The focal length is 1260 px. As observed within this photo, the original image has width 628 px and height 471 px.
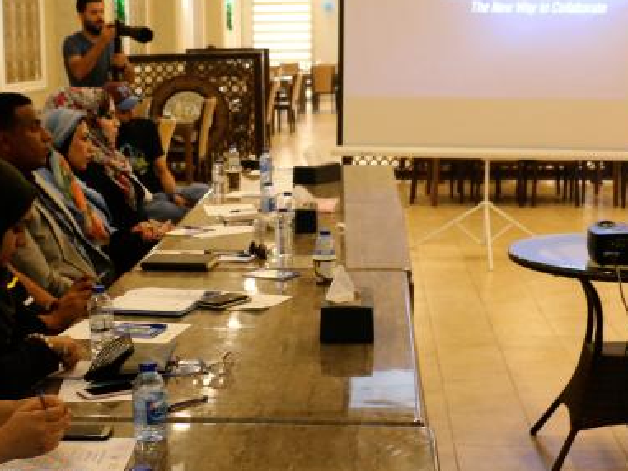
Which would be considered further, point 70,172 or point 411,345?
point 70,172

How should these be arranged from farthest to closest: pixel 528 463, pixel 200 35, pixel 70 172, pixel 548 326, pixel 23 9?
pixel 200 35 > pixel 23 9 > pixel 548 326 > pixel 70 172 > pixel 528 463

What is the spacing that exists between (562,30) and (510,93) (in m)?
0.40

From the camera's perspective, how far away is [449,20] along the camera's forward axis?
21.9 feet

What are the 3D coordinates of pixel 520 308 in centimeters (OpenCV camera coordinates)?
(106, 38, 664)

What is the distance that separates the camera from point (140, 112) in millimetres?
10721

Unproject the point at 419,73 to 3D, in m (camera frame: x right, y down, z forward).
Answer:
(0.54, -0.84, 6.75)

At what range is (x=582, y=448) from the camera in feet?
14.8

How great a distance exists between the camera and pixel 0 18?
970cm

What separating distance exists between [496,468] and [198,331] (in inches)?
59.0

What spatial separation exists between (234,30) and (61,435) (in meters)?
22.4

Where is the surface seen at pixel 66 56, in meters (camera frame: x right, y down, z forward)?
(-1.72, -1.25, 8.73)

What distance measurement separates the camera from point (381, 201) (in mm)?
5650

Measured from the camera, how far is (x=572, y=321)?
6.37 meters

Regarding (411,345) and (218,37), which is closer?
(411,345)

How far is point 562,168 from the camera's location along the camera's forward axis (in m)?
10.7

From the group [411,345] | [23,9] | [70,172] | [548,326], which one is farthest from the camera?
[23,9]

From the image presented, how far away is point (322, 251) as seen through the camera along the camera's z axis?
12.6 ft

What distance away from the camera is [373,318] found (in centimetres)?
315

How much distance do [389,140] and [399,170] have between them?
4.42m

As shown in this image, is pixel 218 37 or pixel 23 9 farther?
pixel 218 37

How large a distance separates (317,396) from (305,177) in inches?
142

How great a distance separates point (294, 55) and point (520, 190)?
585 inches
